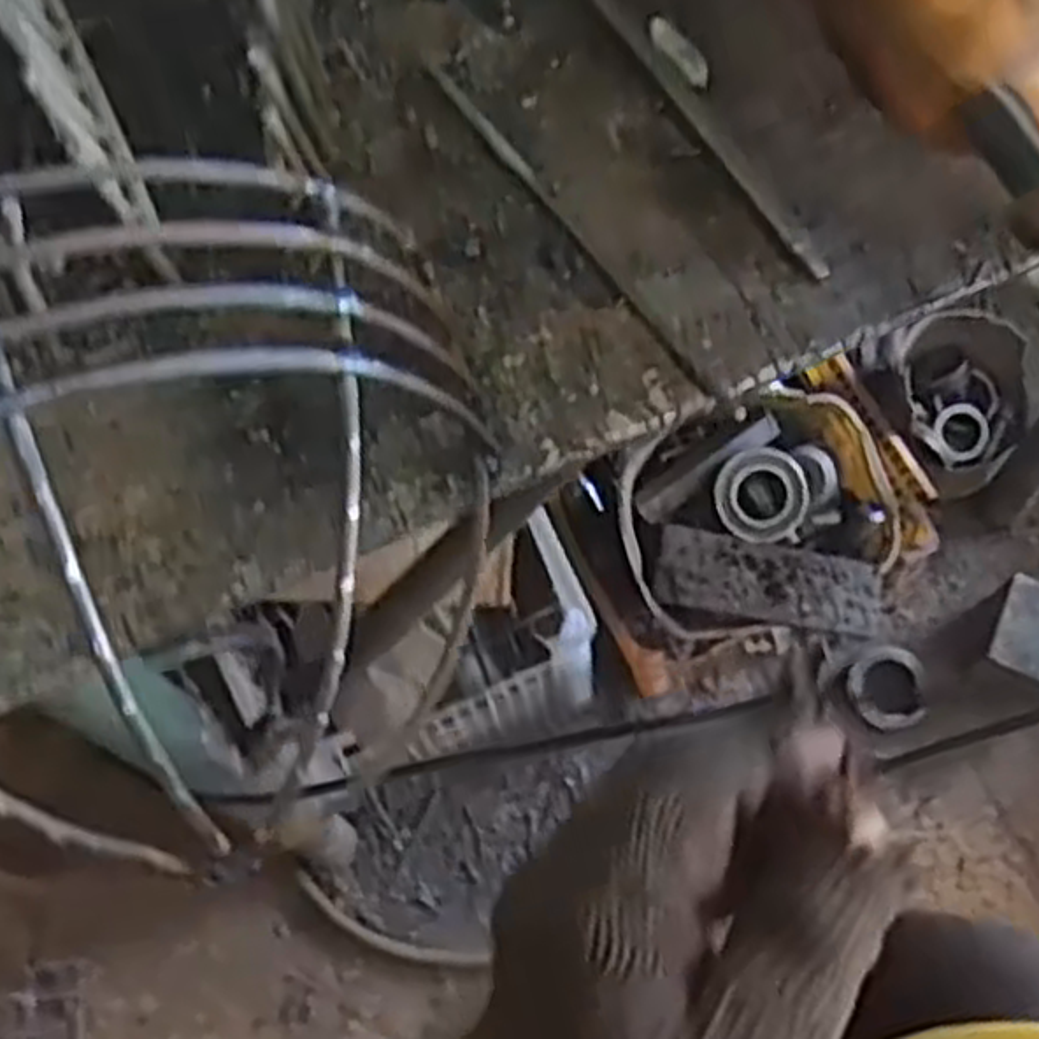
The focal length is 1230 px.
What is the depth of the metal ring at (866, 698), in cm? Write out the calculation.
Edges: (885, 644), (885, 732)
Physical size ≈ 9.2 cm
Size in the image = 732 − 644 = 88 px
Distance from the camera = focal length × physical size / size in the image = 1230 × 9.2 / 88 = 128.6 cm
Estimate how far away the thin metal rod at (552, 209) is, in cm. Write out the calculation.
Edges: (426, 64), (722, 400)
Physical size ≈ 17.3 cm
Size in the image = √((722 − 426)² + (400 − 64)²) = 448 px
Distance from the camera = focal length × physical size / size in the image = 1230 × 17.3 / 448 = 47.5 cm
